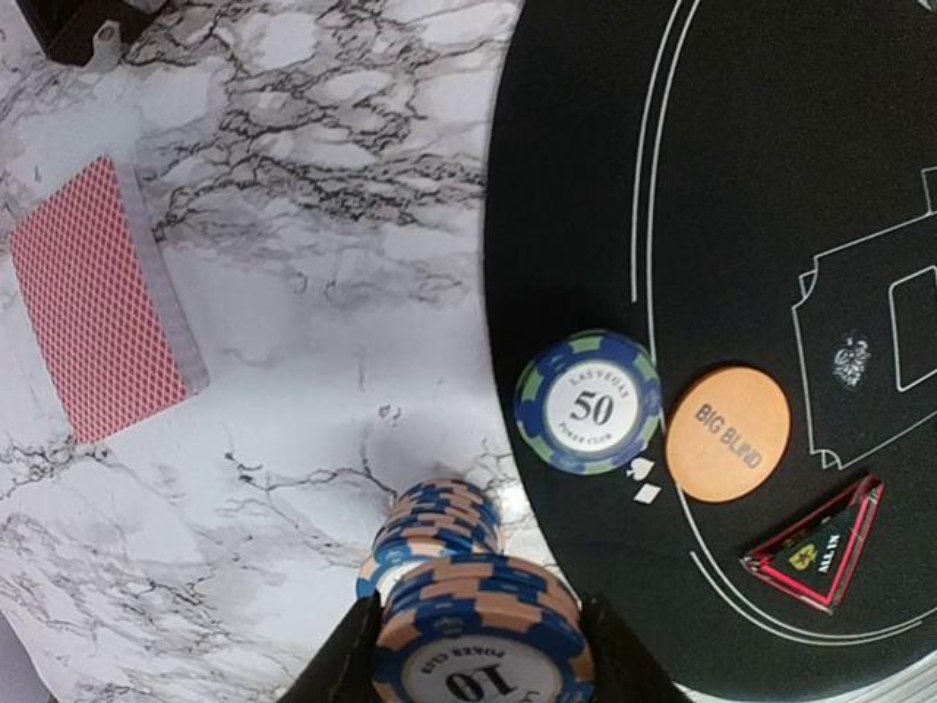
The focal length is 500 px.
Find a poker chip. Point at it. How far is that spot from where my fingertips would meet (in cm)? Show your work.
Where the fingertips would meet: at (482, 618), depth ≈ 9.3 cm
Poker chip: at (587, 399), depth ≈ 13.3 cm
Forward = object depth − fingertip depth = 13.3 − 9.3 = 4.0 cm
Right of the fingertips ≈ 2.9 cm
Down from the fingertips ≈ -4.3 cm
Straight-line distance = √(forward² + right² + down²) = √(4.0² + 2.9² + (-4.3)²) = 6.5 cm
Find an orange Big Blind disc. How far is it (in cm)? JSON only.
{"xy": [729, 425], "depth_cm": 15.1}
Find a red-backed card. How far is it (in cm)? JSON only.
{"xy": [106, 314], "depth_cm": 13.4}
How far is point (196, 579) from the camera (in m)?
0.18
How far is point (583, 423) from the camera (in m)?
0.13
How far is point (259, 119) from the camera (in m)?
0.14
